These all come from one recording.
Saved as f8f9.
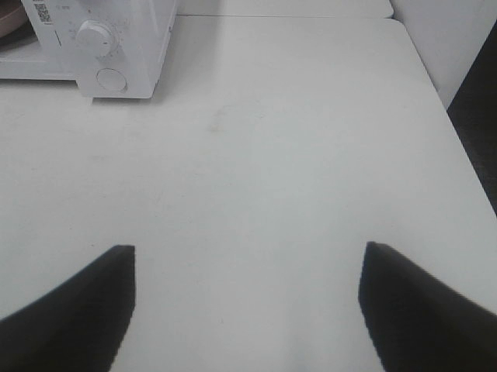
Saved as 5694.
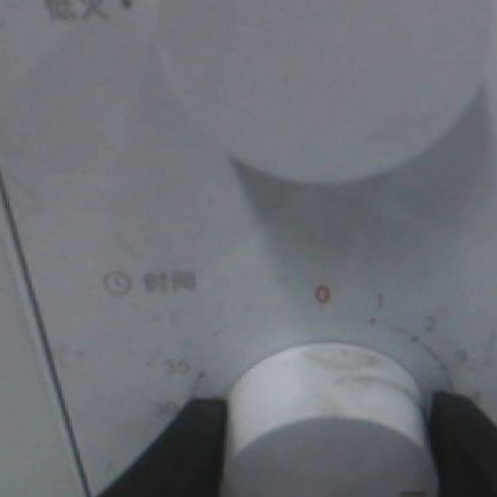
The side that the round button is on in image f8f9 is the left.
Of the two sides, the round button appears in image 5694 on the right.
